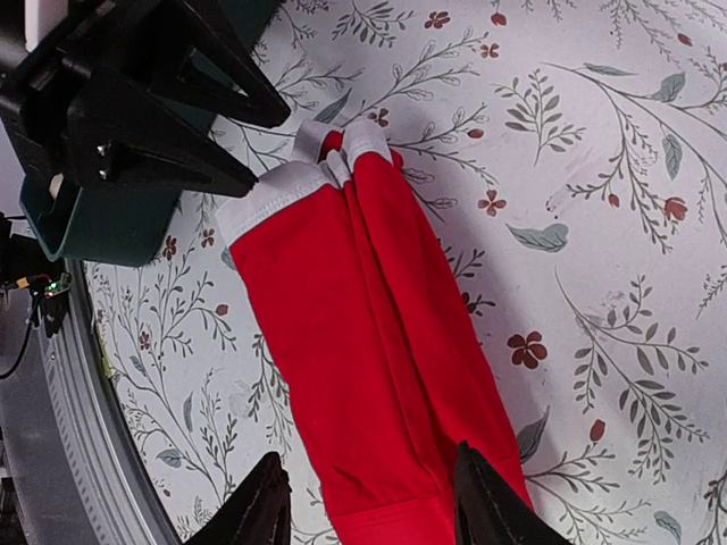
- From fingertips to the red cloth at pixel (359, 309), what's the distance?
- Close to 71 mm.
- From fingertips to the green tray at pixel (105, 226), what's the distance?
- Close to 242 mm.
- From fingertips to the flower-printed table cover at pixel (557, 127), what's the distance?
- Close to 166 mm.
